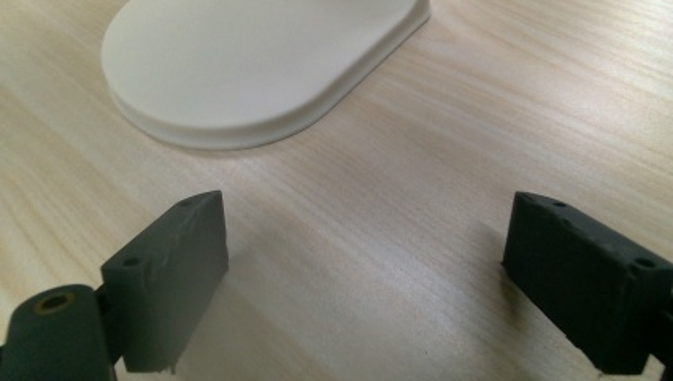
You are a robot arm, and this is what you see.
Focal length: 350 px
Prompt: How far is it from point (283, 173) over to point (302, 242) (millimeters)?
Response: 26 mm

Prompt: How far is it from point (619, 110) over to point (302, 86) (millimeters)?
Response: 121 mm

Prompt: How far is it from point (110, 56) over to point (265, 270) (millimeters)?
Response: 108 mm

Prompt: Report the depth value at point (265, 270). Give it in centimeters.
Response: 10.5 cm

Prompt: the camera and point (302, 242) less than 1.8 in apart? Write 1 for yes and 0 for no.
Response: 0

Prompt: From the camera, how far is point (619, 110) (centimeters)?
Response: 13.0 cm

